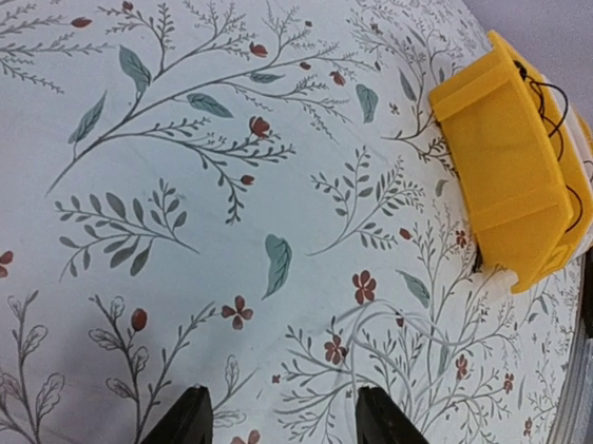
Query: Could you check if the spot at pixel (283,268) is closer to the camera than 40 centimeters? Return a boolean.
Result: True
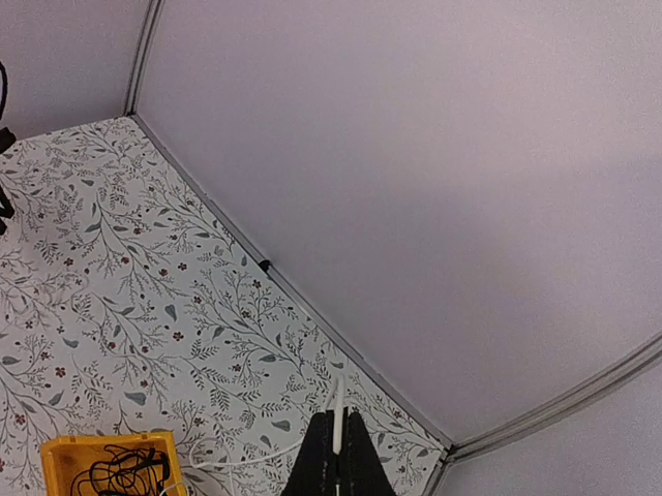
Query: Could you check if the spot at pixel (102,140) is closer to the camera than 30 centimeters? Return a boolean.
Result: False
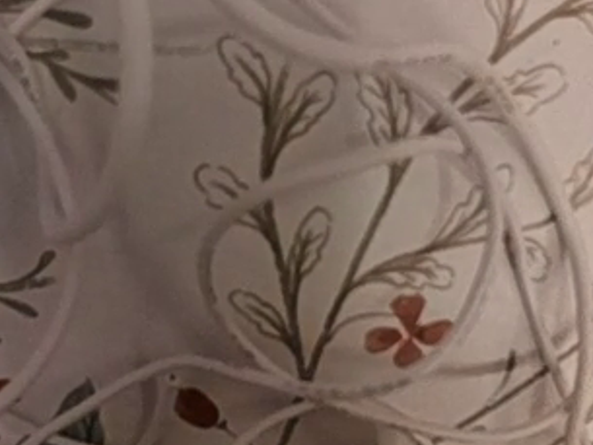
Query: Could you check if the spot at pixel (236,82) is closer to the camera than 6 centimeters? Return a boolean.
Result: False
